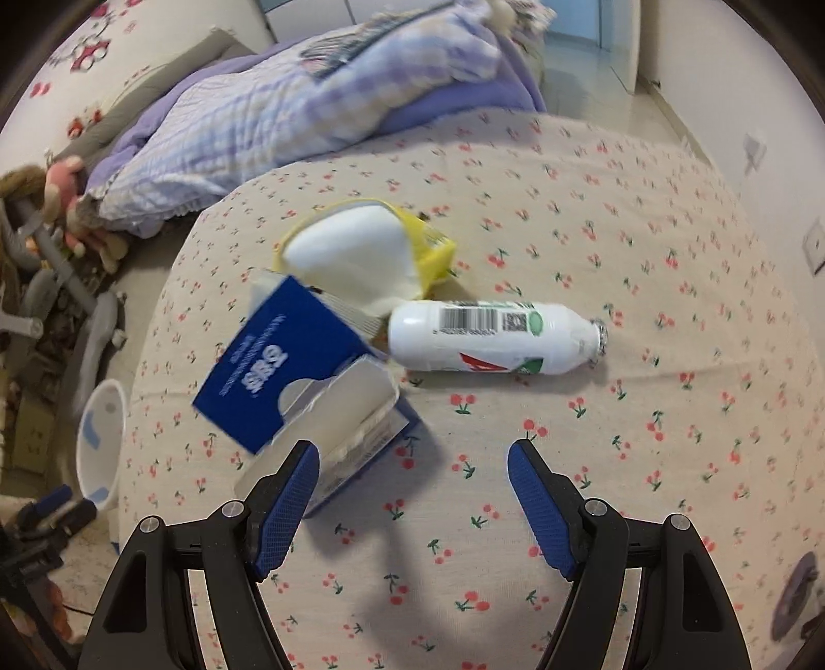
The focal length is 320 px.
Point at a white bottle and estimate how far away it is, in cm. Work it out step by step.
Location: (490, 338)
Endpoints: (495, 372), (497, 302)
Size in the image = √((497 − 495)² + (372 − 302)²) = 70 px
Physical size ≈ 3.6 cm
Depth = focal length × physical size ÷ size in the image = 320 × 3.6 ÷ 70 = 16.5 cm
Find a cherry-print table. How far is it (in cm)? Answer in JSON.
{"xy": [644, 268], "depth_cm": 18.9}
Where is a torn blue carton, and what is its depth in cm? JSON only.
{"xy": [289, 361], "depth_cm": 14.6}
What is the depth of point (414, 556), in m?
0.147
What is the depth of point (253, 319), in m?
0.135
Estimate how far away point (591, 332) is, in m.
0.148
